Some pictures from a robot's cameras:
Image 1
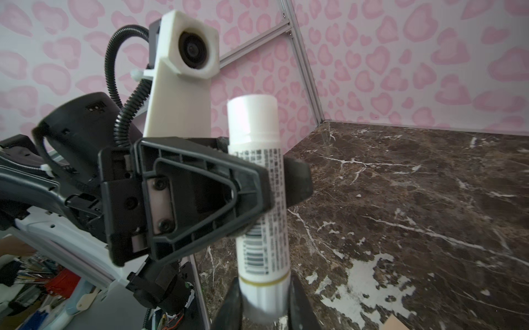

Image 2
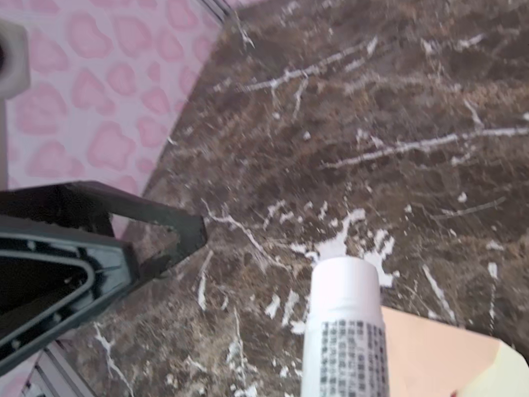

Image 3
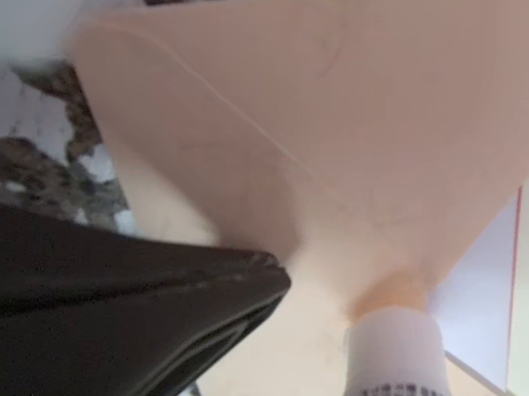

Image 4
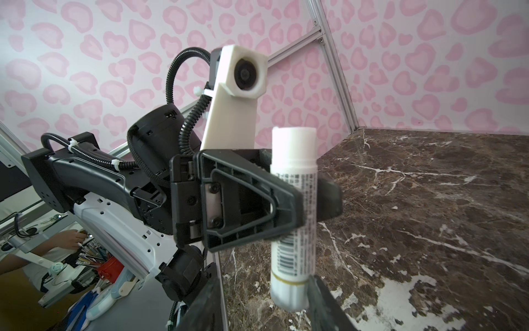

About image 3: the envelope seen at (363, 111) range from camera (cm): 10.4
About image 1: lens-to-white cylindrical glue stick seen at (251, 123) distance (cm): 7.8
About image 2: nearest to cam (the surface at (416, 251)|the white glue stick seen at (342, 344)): white glue stick seen at (342, 344)
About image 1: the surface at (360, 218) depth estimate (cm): 40.0
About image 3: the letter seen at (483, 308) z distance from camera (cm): 12.7
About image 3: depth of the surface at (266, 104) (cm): 10.5
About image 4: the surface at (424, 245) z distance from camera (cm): 31.2
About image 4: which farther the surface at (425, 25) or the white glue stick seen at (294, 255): surface at (425, 25)
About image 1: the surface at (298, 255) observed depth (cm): 39.9
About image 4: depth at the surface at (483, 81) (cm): 42.5
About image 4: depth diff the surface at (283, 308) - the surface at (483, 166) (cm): -27.5
